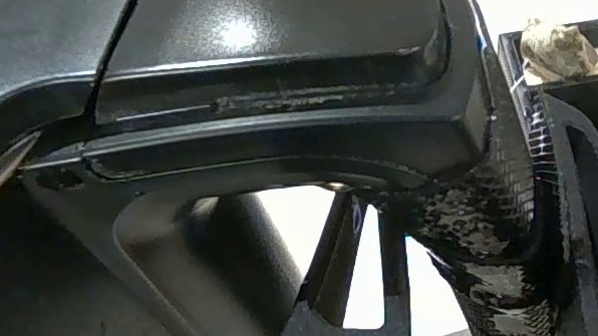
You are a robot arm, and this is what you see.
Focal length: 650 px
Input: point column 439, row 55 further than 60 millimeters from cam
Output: Yes.
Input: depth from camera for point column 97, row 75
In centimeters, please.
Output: 8.0 centimeters.
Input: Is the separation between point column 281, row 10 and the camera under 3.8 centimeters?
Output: No.
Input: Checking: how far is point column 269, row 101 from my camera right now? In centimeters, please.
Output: 8.1 centimeters.
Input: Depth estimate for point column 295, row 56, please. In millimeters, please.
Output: 78 millimeters.
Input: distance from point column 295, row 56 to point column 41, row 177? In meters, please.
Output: 0.034 meters.
